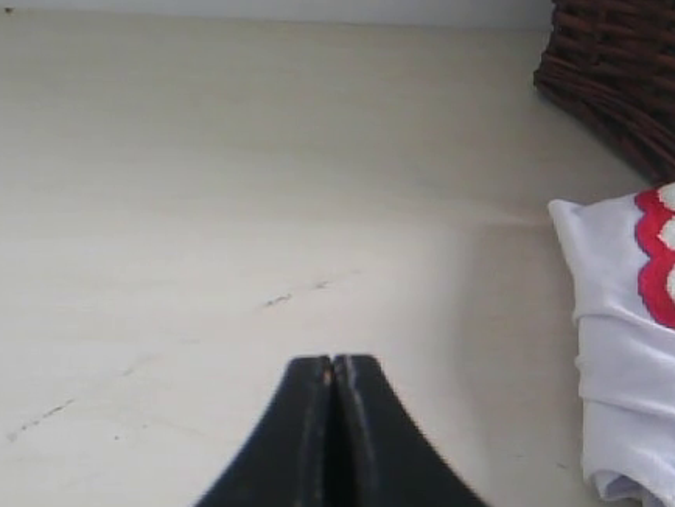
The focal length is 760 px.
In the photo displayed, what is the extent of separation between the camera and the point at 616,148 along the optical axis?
0.520 m

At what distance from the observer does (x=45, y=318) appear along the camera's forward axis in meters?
0.368

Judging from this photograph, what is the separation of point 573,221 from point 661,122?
0.424 ft

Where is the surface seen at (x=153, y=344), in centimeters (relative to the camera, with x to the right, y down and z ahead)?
(-8.6, 4.2, 35.9)

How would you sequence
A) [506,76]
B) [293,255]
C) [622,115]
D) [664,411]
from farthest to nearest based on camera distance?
[506,76], [622,115], [293,255], [664,411]

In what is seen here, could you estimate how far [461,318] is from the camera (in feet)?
1.265

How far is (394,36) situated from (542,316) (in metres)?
0.343

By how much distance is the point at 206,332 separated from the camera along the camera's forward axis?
1.206ft

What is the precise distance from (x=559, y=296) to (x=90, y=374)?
0.767 feet

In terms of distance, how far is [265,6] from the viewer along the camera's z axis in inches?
25.52

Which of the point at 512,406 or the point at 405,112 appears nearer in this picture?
the point at 512,406

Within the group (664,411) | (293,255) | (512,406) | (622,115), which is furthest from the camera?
(622,115)

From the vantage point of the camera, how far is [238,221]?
0.435 metres

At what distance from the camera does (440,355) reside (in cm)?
36.5

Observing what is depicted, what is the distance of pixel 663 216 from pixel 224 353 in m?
0.218

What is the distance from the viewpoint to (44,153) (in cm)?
47.8

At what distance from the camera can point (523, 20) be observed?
66.5 centimetres

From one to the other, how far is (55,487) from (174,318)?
0.098m

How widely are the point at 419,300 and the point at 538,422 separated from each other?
0.086m

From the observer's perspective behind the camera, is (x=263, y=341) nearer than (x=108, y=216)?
Yes

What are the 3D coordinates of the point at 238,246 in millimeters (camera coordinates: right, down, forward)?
(-54, -4, 418)

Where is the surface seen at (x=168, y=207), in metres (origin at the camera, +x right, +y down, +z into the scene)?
(-0.098, -0.027, 0.442)

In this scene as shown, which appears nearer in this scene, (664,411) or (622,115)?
(664,411)
